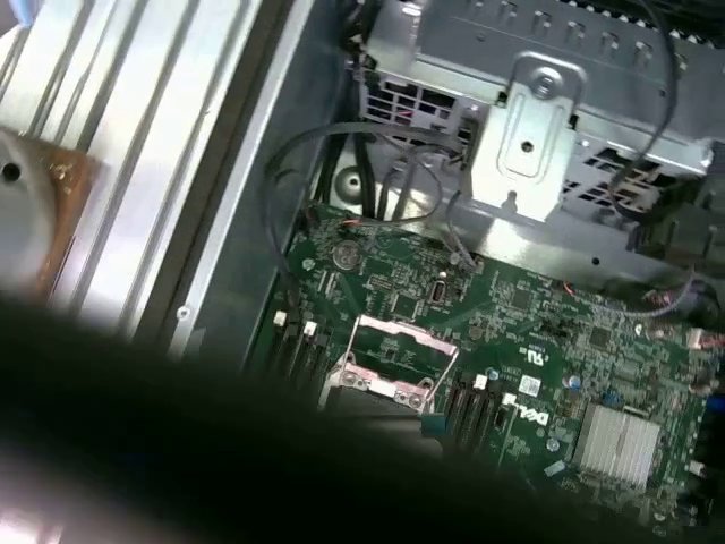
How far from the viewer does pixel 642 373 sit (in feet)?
0.988

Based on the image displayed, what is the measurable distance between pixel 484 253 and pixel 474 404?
106mm

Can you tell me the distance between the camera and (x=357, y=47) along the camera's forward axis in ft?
0.922

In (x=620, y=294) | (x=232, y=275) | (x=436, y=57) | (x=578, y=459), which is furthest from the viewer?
(x=620, y=294)

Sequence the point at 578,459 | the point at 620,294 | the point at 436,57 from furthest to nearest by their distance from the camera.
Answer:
1. the point at 620,294
2. the point at 578,459
3. the point at 436,57

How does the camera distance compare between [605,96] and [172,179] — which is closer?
[605,96]

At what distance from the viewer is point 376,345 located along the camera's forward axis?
305 millimetres

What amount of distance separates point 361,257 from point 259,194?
111 mm

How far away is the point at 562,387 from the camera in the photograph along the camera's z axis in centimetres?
30.1

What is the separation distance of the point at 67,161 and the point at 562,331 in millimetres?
372

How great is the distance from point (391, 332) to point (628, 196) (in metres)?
0.178

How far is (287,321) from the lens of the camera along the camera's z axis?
0.289m

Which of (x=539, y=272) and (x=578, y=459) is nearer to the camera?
(x=578, y=459)

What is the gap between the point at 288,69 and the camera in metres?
0.168

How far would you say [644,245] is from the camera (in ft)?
0.822

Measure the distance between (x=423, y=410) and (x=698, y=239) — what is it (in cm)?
18.5

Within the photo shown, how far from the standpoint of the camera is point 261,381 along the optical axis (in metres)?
0.301

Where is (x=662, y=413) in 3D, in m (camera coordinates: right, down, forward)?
(0.202, 0.091, 0.299)

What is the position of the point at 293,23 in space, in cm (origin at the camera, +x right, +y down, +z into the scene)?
(-2.6, -9.6, 16.8)

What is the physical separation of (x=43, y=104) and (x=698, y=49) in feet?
1.447

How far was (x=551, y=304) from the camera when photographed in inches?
12.08

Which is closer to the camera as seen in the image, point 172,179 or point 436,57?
point 436,57

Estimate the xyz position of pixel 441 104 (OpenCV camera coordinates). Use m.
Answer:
(0.045, -0.099, 0.255)
